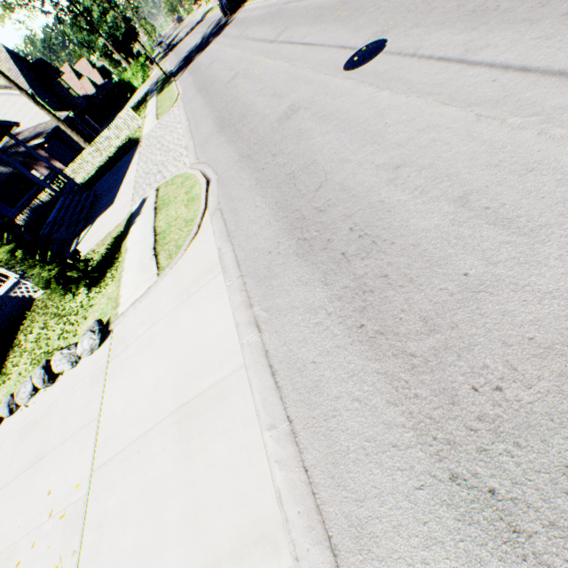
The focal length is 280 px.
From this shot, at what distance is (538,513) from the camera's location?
1.94 metres

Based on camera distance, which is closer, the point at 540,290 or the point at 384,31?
the point at 540,290

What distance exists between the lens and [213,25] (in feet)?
104

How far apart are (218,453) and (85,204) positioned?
680 inches

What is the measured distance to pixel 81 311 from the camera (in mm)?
8516

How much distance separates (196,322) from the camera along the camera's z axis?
5074mm

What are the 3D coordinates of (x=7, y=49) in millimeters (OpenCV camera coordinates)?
(-30861, -26205, 31703)

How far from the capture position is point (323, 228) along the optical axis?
4.58 metres

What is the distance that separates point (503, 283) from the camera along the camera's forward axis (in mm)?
2783

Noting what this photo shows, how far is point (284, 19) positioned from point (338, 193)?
577 inches

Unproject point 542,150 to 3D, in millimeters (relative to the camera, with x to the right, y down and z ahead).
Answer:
(2991, -1544, 3283)

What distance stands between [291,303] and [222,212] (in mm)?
3709

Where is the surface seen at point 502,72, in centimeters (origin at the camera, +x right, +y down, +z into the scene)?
(328, -318, 426)

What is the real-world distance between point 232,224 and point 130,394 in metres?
3.83

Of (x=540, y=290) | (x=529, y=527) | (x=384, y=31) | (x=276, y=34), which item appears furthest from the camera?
(x=276, y=34)

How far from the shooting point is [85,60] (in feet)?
182

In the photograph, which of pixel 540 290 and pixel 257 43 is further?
pixel 257 43

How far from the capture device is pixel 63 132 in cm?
3153

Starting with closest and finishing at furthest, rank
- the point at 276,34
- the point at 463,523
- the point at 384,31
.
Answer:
the point at 463,523, the point at 384,31, the point at 276,34

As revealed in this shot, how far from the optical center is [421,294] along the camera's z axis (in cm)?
317

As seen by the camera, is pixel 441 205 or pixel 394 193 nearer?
pixel 441 205

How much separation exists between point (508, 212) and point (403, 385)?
2226 millimetres

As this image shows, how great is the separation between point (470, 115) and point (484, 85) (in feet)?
2.19
